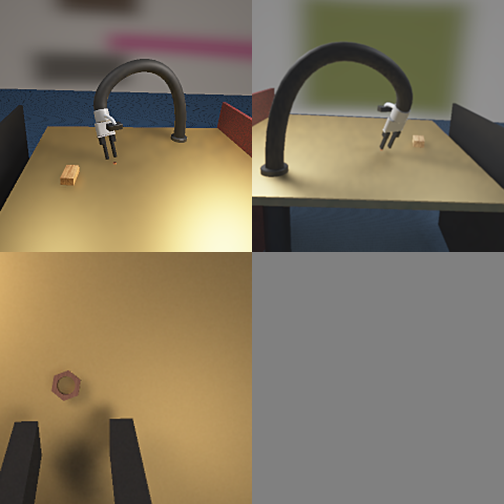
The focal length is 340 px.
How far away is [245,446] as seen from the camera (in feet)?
0.58

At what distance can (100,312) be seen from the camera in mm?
169

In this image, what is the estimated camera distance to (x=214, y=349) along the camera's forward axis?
17.5 cm

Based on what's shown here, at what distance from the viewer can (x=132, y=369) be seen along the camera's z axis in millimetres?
171

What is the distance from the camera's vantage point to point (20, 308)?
16.5 cm

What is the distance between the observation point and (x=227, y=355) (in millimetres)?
176
